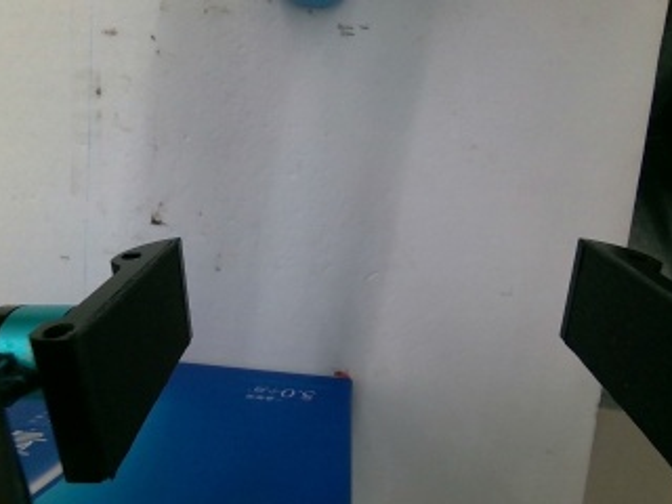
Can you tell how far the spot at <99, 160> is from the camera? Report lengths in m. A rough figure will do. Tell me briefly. 0.25 m.
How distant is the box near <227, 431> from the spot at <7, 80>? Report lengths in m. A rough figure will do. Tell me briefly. Around 0.22 m, point to point.
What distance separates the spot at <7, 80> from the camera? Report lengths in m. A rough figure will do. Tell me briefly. I'd estimate 0.25 m.
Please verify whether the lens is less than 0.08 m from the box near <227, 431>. no
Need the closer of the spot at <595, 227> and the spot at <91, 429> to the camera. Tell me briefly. The spot at <91, 429>, by the look of it.
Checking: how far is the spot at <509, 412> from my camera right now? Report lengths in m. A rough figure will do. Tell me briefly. The spot at <509, 412> sits about 0.26 m away.
